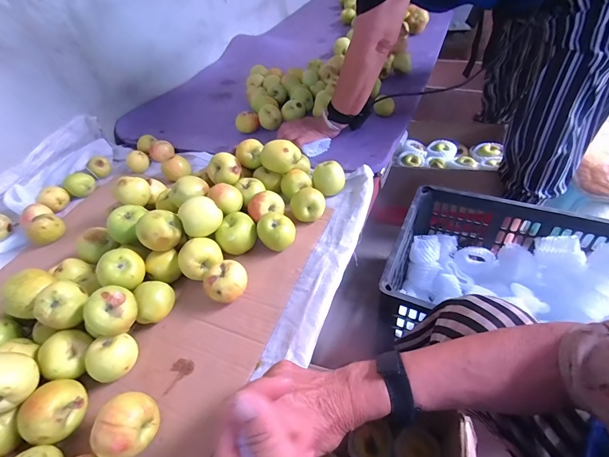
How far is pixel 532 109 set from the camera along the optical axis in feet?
2.33

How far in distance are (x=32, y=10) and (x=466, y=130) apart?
47.72 inches

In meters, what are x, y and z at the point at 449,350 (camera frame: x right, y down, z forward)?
(0.143, 0.121, 0.320)

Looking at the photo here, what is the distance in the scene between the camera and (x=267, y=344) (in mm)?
443

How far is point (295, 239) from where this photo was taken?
0.56 meters

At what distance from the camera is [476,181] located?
88.9 cm

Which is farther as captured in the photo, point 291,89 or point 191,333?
point 291,89

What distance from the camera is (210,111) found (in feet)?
3.38

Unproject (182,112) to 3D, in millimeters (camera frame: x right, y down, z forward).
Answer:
(-381, -364, 1014)

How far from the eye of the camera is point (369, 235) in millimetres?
1092

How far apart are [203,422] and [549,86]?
0.86m

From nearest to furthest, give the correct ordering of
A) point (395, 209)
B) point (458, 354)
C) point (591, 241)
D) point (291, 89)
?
point (458, 354), point (591, 241), point (291, 89), point (395, 209)

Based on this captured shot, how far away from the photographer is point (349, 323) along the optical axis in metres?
0.85

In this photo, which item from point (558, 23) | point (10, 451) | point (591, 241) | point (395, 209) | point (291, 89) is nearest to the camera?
point (10, 451)

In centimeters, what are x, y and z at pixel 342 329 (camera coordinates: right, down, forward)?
(9.7, 26.0, 83.6)

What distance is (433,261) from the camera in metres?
0.82

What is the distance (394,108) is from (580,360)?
2.169ft

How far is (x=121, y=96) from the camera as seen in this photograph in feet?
3.10

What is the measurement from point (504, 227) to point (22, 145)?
1150 mm

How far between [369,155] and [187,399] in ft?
1.80

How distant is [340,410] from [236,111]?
88.0cm

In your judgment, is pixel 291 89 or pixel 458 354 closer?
pixel 458 354

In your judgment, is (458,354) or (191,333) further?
(191,333)
